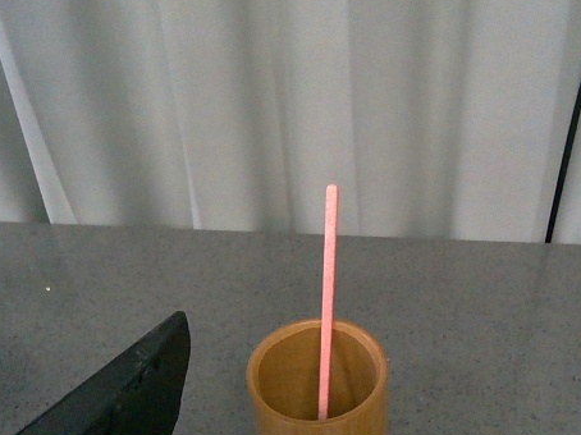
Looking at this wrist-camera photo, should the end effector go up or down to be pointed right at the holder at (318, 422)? down
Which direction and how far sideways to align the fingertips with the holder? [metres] 0.023m left
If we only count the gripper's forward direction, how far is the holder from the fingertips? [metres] 0.096m
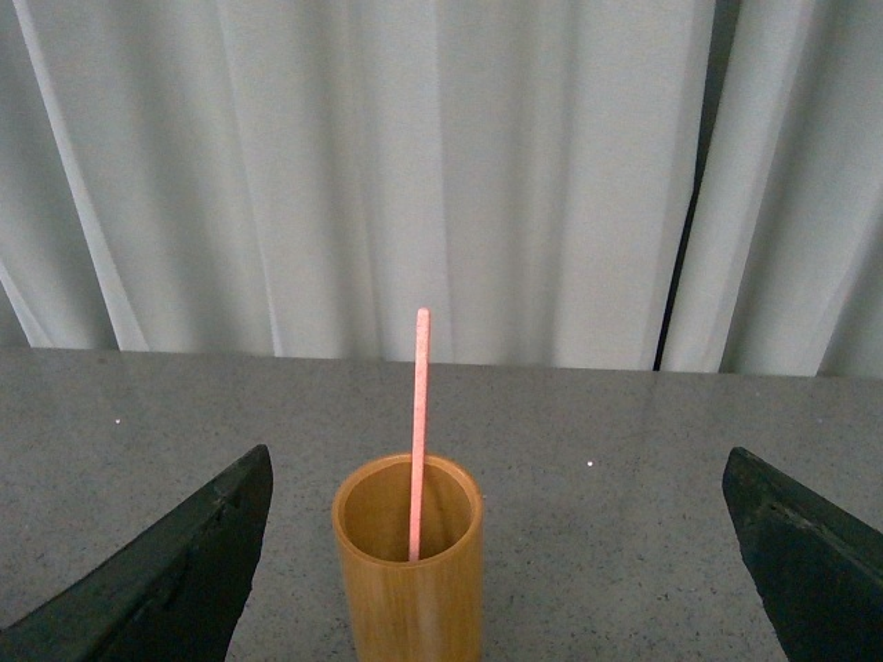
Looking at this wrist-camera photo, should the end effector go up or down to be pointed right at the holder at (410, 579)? down
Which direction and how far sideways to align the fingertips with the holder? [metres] 0.024m left
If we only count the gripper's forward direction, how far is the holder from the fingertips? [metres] 0.093m
